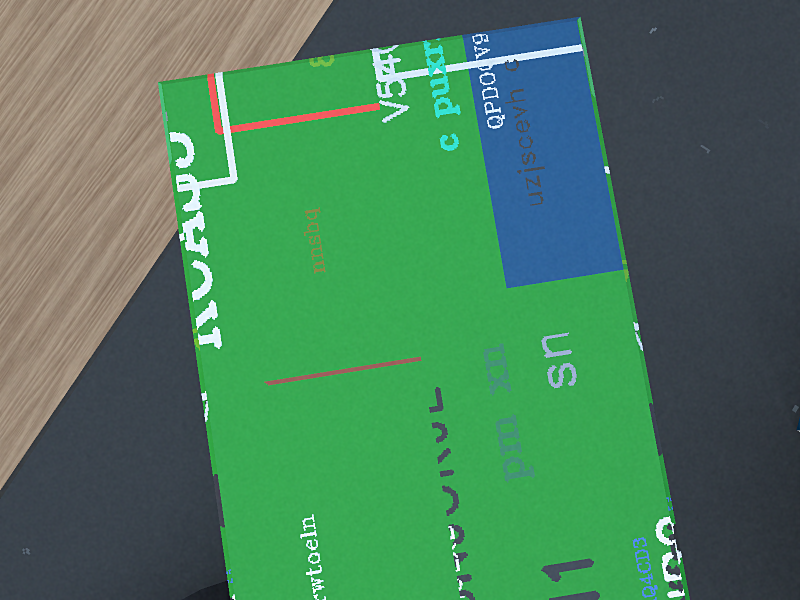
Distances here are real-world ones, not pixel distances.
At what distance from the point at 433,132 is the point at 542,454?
0.048 metres

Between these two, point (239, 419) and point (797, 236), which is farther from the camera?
point (797, 236)

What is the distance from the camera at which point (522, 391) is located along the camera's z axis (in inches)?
6.06

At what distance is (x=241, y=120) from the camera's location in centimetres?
15.8

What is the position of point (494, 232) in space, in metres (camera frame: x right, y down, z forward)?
(0.014, -0.010, 0.156)

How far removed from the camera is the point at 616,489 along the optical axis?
152 millimetres

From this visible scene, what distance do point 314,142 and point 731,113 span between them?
0.201m

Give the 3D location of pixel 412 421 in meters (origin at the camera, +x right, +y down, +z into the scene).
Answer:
(0.002, 0.017, 0.153)

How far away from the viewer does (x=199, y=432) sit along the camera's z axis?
311mm

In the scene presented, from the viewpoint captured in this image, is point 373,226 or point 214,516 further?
point 214,516

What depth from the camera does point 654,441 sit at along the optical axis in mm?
153

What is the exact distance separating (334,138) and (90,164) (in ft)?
3.502

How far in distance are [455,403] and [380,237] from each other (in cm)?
2.6

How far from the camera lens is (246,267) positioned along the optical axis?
0.511 ft

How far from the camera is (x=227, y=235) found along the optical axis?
0.513 ft

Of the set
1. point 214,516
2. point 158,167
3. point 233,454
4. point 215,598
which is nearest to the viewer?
point 233,454

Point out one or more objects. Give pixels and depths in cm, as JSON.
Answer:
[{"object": "box", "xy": [419, 327], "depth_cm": 15.5}]

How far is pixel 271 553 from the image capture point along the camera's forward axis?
0.496 feet
